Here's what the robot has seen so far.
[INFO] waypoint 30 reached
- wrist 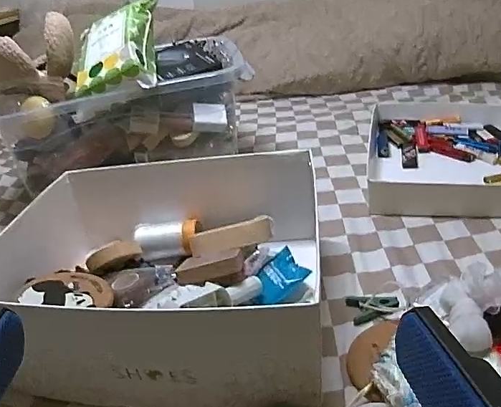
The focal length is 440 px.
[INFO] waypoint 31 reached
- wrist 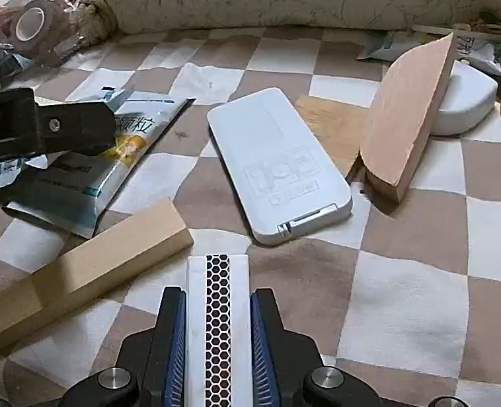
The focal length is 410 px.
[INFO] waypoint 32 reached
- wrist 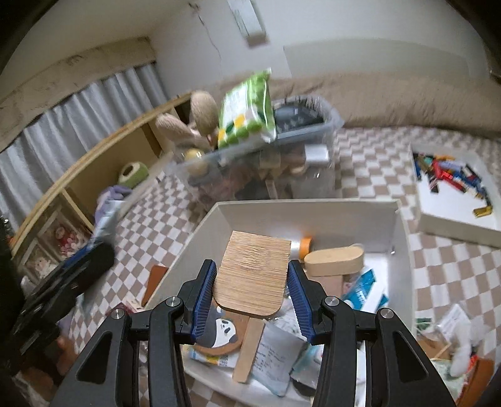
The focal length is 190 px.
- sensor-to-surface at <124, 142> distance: 840 millimetres.
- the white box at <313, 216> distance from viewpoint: 284 millimetres.
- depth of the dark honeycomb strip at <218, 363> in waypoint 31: 101 millimetres.
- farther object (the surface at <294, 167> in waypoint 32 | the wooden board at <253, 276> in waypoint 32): The surface at <294, 167> in waypoint 32.
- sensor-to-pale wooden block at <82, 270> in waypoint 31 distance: 140 millimetres.
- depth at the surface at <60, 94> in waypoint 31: 250 millimetres.
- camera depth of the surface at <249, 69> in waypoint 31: 228 millimetres.
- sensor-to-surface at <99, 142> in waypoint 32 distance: 747 millimetres.
